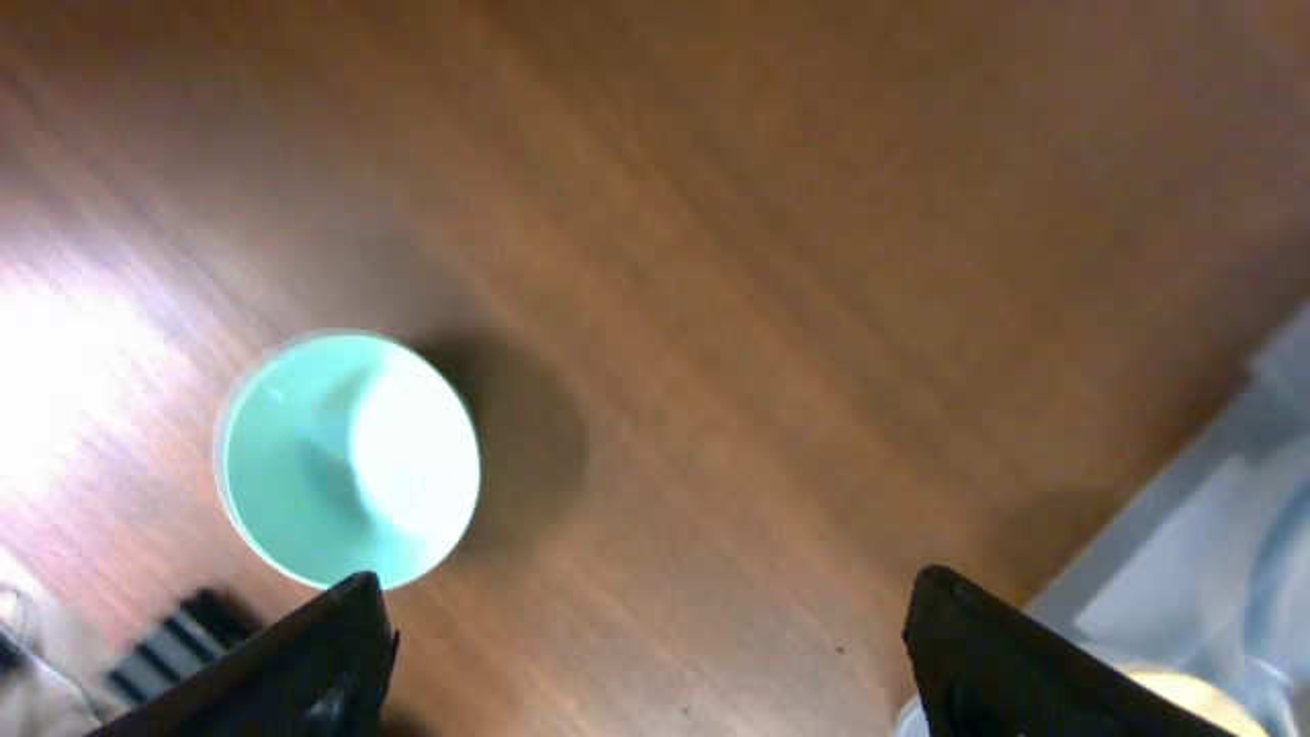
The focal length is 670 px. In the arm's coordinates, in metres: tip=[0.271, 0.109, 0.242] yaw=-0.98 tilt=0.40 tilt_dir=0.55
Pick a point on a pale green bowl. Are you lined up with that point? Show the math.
Pale green bowl: at (348, 443)
Where the gripper would land: (647, 407)
Offset right in the image ~ -0.157 m
Offset up in the image ~ -0.019 m
Image right, in the arm's axes = (cos(yaw), sin(yaw)) = (cos(-0.98), sin(-0.98)) = (0.557, -0.830)
Image up, in the arm's axes = (-sin(yaw), cos(yaw)) = (0.830, 0.557)
Move = offset right * image right + offset up * image up = -0.157 * (0.557, -0.830) + (-0.019) * (0.830, 0.557) = (-0.103, 0.120) m
New position = tip + move = (0.271, 0.109) + (-0.103, 0.120) = (0.168, 0.229) m
Length of the move = sqrt((-0.103)**2 + 0.120**2) = 0.158 m
Lined up (within 0.02 m)? 0.158 >= 0.02, so no
